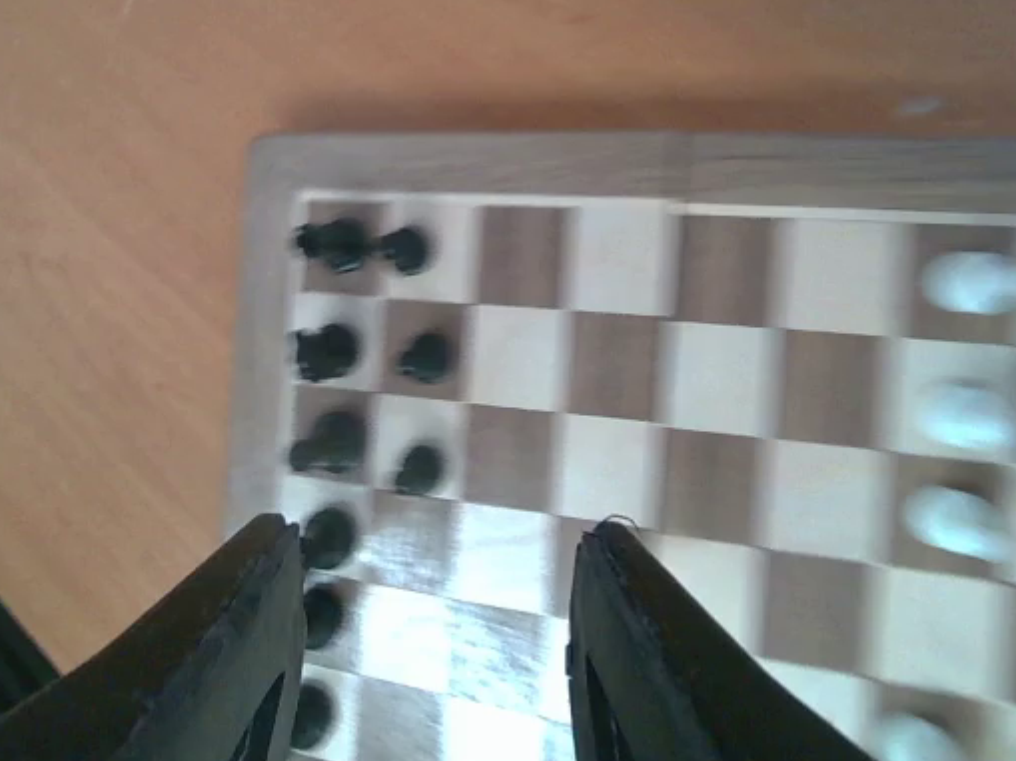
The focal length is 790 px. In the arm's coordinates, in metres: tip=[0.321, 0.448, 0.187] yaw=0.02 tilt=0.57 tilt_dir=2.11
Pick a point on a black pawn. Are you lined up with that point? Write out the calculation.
Black pawn: at (326, 352)
Going straight down, the gripper lands at: (593, 422)
Gap right in the picture ~ -0.078 m
Gap up in the picture ~ 0.020 m
Picture right, in the arm's axes = (cos(yaw), sin(yaw)) = (cos(0.02), sin(0.02)) = (1.000, 0.020)
Picture up, in the arm's axes = (-sin(yaw), cos(yaw)) = (-0.020, 1.000)
Move = gap right * picture right + gap up * picture up = -0.078 * (1.000, 0.020) + 0.020 * (-0.020, 1.000) = (-0.078, 0.018) m
Target = tip + move = (0.321, 0.448) + (-0.078, 0.018) = (0.243, 0.466) m
Distance to move = sqrt((-0.078)**2 + 0.018**2) = 0.080 m
Lined up (within 0.02 m)? 0.080 >= 0.02, so no
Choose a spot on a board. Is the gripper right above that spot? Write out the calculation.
Board: at (699, 342)
Going straight down, the gripper lands at: (593, 422)
Gap right in the picture ~ 0.029 m
Gap up in the picture ~ 0.024 m
Picture right, in the arm's axes = (cos(yaw), sin(yaw)) = (cos(0.02), sin(0.02)) = (1.000, 0.020)
Picture up, in the arm's axes = (-sin(yaw), cos(yaw)) = (-0.020, 1.000)
Move = gap right * picture right + gap up * picture up = 0.029 * (1.000, 0.020) + 0.024 * (-0.020, 1.000) = (0.029, 0.025) m
Target = tip + move = (0.321, 0.448) + (0.029, 0.025) = (0.350, 0.473) m
Distance to move = sqrt(0.029**2 + 0.025**2) = 0.038 m
Lined up (within 0.02 m)? 0.038 >= 0.02, so no
